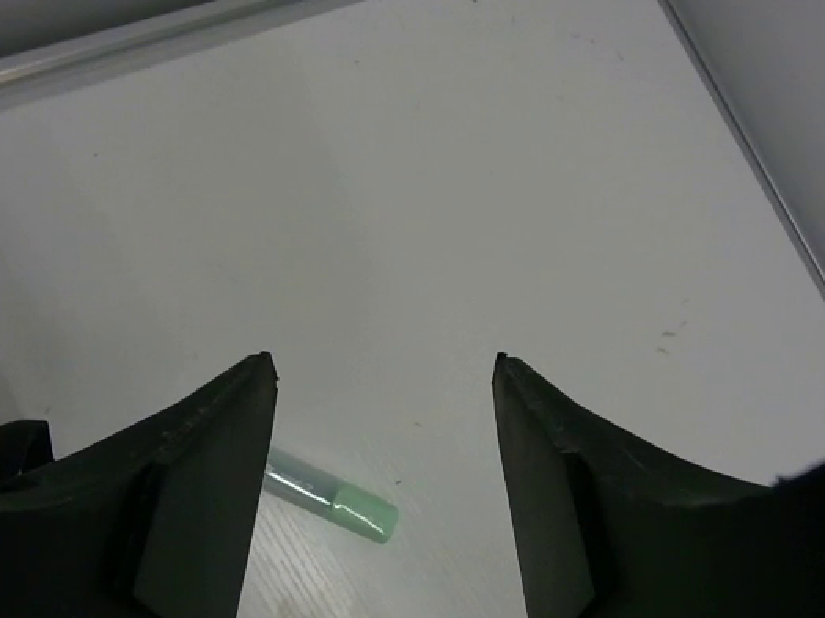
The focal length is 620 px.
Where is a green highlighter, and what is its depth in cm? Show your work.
Position in the image: (294, 480)
Opposite edges: (320, 515), (337, 478)
Size in pixels = sqrt((337 - 320)^2 + (515 - 478)^2) = 41 px
True size ≈ 2.3 cm
Depth = focal length * true size / size in pixels = 620 * 2.3 / 41 = 34.8 cm
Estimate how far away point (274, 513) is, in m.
0.35
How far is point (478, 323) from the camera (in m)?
0.44
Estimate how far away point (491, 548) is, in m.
0.40
